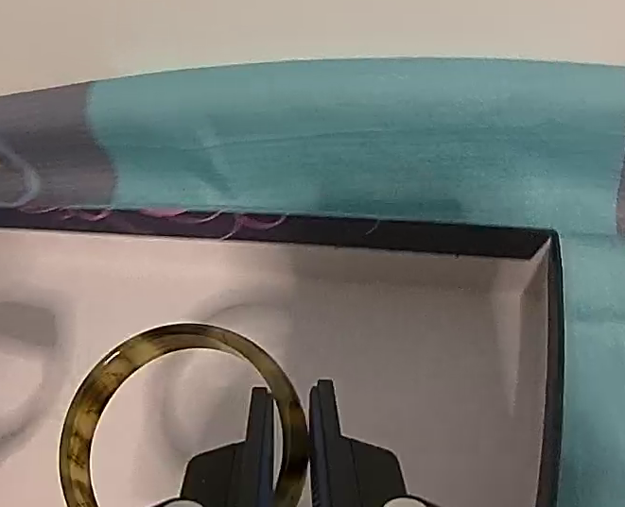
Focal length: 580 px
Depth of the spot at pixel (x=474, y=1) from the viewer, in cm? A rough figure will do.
21 cm

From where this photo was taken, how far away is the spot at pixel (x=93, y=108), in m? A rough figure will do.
0.28 m

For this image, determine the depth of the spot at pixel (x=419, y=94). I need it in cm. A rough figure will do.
23 cm

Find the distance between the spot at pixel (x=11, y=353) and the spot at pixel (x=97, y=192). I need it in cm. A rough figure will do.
12 cm

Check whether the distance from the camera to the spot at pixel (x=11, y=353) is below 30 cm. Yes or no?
Yes

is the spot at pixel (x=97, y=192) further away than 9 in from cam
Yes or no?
Yes

